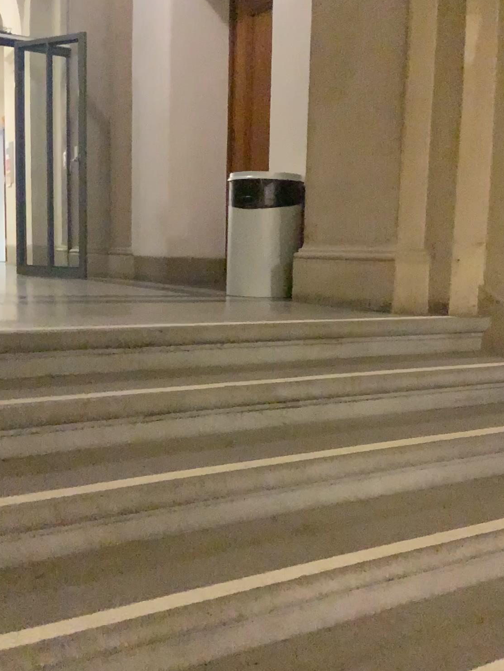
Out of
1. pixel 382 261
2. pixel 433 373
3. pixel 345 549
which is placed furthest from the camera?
pixel 382 261

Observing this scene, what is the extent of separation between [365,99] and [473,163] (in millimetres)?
586

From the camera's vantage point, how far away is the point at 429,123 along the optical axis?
321 centimetres

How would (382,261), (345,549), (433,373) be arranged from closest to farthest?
(345,549), (433,373), (382,261)

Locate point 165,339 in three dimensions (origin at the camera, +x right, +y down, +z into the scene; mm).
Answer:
(-295, 14, 2463)

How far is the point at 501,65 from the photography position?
307 centimetres

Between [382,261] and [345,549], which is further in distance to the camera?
[382,261]

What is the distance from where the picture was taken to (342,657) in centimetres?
157

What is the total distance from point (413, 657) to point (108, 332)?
1346mm

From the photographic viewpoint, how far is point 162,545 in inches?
69.0

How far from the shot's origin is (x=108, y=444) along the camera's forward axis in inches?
75.1

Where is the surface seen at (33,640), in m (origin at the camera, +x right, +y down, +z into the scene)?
(-0.40, 0.56, 1.33)

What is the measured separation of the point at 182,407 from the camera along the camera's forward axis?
218cm

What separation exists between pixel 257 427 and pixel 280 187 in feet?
7.43

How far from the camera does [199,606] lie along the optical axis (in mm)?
1509

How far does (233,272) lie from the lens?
14.3 feet

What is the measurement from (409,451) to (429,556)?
0.40 m

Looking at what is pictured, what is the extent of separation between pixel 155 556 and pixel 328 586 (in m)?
0.41

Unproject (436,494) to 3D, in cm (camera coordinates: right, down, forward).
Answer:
(55, 48, 216)

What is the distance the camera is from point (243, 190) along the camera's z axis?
4.29 m

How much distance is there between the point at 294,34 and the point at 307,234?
1435mm

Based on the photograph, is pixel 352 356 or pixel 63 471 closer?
pixel 63 471
